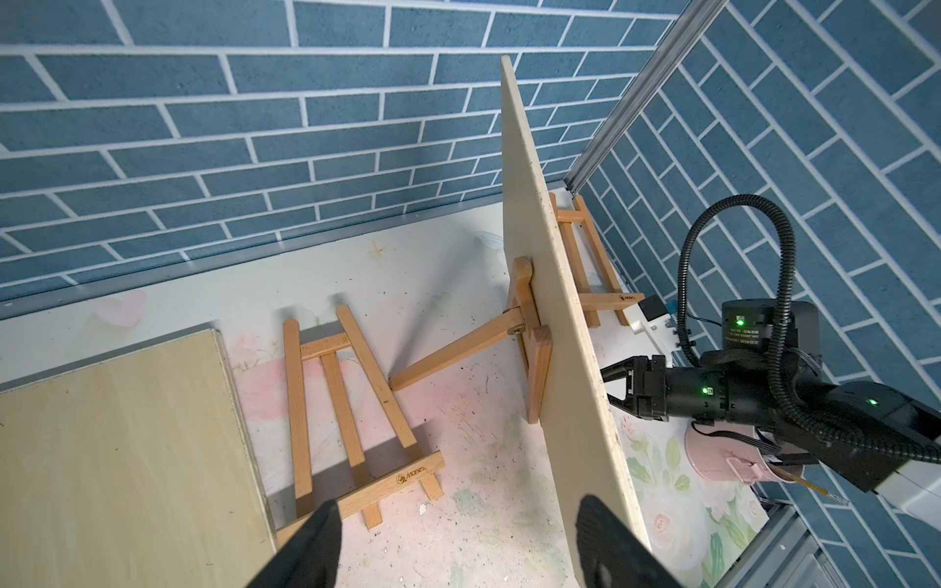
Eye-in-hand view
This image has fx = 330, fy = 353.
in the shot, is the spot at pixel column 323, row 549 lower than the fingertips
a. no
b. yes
b
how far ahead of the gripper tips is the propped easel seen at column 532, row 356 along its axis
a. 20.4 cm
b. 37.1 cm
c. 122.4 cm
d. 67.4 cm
a
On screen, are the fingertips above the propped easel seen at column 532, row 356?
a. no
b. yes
a
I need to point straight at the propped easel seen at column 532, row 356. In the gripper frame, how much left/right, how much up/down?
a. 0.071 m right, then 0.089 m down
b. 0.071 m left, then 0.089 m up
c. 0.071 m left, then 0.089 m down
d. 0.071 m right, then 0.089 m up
a
